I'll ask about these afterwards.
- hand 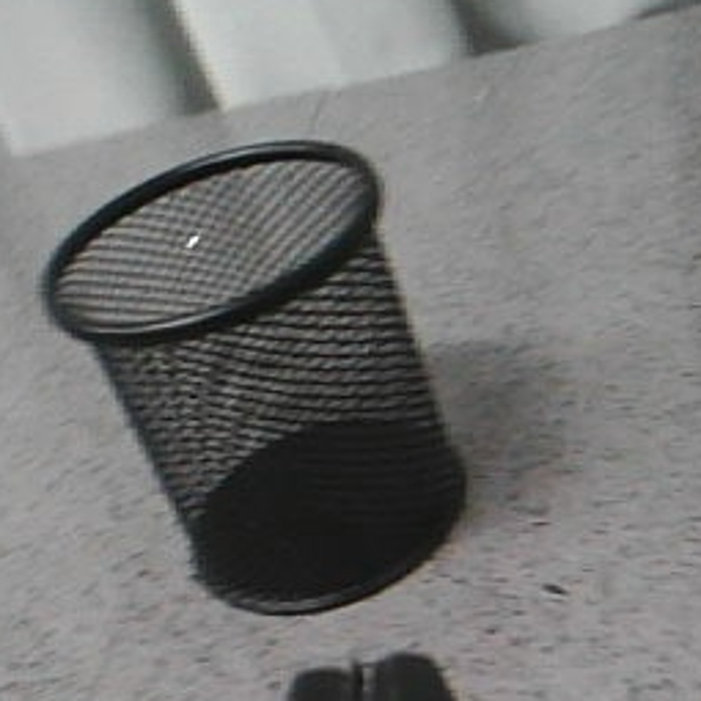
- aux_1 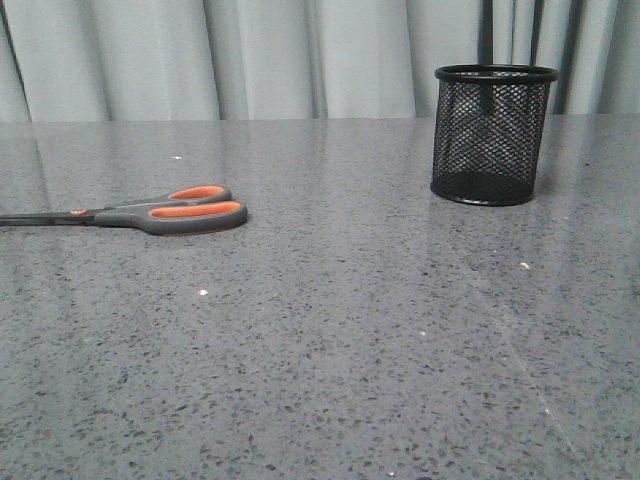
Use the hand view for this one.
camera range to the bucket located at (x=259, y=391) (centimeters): 32.0
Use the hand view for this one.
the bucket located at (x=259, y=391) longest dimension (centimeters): 12.8
